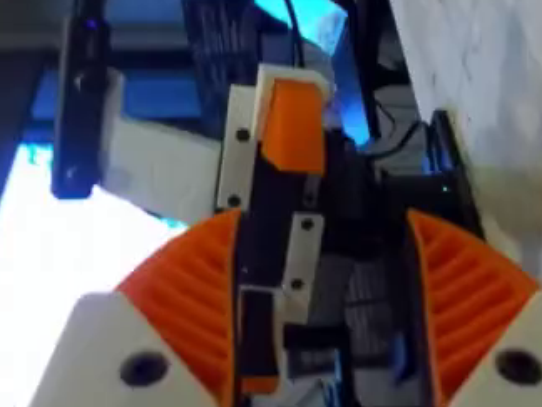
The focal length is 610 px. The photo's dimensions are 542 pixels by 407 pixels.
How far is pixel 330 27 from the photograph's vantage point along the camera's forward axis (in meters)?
1.256

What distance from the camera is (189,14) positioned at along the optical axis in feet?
6.369

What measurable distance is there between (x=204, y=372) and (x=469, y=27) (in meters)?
0.467

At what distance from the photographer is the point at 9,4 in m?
3.190

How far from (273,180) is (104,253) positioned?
247.2 cm

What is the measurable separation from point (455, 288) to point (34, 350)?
2524 millimetres

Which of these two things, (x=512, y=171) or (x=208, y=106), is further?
(x=208, y=106)

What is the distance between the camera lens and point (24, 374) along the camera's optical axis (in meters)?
2.346

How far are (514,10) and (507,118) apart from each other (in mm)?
73

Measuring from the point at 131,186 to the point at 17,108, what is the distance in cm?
302.0

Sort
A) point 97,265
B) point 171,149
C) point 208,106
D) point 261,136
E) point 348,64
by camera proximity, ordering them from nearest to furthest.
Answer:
point 261,136
point 171,149
point 348,64
point 208,106
point 97,265

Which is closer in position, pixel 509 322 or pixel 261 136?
pixel 509 322

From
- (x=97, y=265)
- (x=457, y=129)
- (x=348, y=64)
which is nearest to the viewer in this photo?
(x=457, y=129)

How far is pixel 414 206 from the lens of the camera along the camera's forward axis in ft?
1.637

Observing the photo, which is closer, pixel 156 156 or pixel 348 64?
pixel 156 156

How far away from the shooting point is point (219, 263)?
0.475 feet

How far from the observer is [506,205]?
1.387ft

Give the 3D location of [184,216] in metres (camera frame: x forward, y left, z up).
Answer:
(0.391, 0.054, -0.008)

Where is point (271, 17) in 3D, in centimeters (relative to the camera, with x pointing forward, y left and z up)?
(193.3, -0.4, 58.6)

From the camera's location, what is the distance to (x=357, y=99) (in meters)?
1.162

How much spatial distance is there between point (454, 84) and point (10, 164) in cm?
273.9

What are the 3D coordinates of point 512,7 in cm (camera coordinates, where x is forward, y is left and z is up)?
(41.2, -16.7, 13.6)

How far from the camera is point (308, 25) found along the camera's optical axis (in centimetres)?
133.5
